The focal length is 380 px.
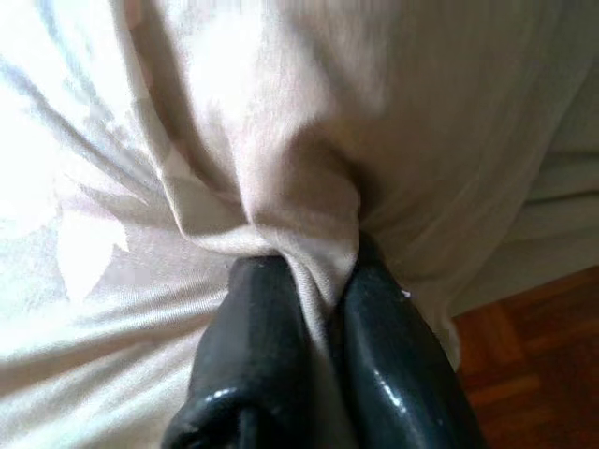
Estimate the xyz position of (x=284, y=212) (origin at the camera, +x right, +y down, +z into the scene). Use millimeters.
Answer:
(-3, -1, 64)

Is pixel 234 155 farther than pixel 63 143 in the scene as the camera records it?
No

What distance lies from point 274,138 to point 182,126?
24 millimetres

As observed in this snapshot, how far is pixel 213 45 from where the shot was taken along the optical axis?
65 mm

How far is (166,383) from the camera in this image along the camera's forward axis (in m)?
0.098

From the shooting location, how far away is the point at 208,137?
0.236 ft

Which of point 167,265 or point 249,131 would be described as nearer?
point 249,131

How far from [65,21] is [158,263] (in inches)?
2.29

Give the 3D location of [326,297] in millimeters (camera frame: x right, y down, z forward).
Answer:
(5, 13, 65)

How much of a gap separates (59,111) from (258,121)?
65mm

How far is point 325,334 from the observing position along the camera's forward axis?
0.063m

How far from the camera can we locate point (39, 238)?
0.112 meters

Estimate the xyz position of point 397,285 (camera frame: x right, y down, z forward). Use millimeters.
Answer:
(17, 11, 64)

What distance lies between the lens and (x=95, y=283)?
0.105 meters

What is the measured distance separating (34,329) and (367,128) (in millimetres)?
108

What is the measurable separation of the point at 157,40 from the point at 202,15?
12 millimetres

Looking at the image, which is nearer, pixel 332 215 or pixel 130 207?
pixel 332 215

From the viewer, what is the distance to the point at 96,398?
0.331 ft

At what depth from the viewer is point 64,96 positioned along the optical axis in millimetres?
92

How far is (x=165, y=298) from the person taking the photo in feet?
0.322

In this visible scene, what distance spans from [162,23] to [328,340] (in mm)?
63
